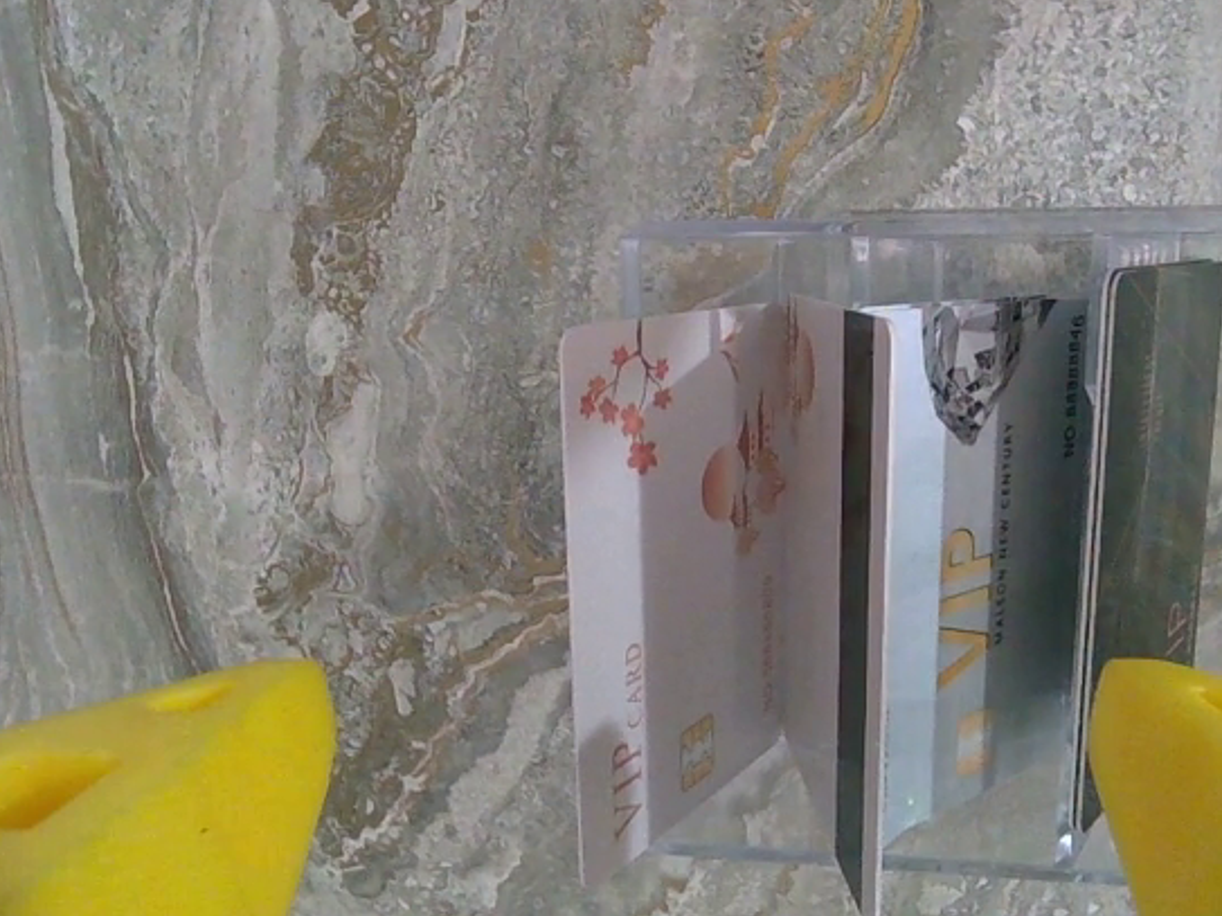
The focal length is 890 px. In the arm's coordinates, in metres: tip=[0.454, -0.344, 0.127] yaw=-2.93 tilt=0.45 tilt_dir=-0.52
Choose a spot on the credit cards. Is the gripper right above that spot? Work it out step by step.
Credit cards: at (710, 579)
Where the gripper would land: (812, 561)
Error right in the picture ≈ -0.018 m
Error up in the picture ≈ -0.006 m
Picture right, in the arm's axes = (cos(yaw), sin(yaw)) = (cos(-2.93), sin(-2.93)) = (-0.978, -0.210)
Picture up, in the arm's axes = (-sin(yaw), cos(yaw)) = (0.210, -0.978)
Move = error right × picture right + error up × picture up = -0.018 × (-0.978, -0.210) + (-0.006) × (0.210, -0.978) = (0.016, 0.010) m
Target = tip + move = (0.454, -0.344) + (0.016, 0.010) = (0.470, -0.334) m
Distance to move = √(0.016² + 0.010²) = 0.019 m
Lined up (within 0.02 m)? 0.019 < 0.02, so yes
